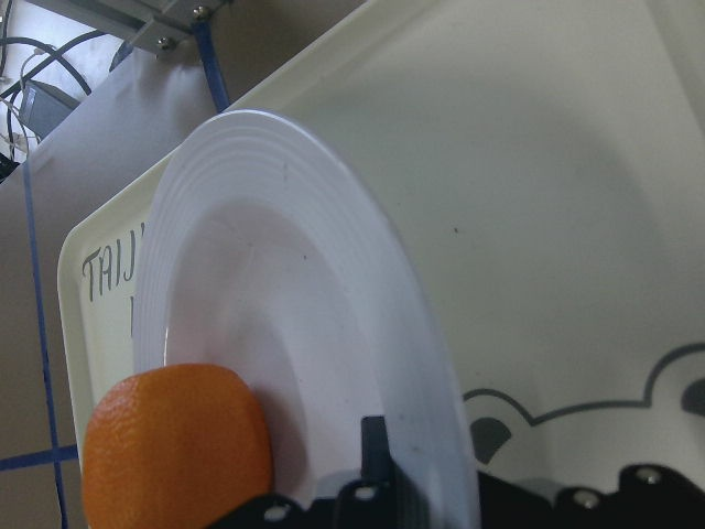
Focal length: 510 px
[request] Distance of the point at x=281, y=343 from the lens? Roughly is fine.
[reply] 9 inches
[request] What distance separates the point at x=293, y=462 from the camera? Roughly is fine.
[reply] 5 inches
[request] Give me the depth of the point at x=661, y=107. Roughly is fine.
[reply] 6 inches
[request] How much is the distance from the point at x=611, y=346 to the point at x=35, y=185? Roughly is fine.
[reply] 17 inches
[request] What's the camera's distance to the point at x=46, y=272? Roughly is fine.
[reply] 15 inches
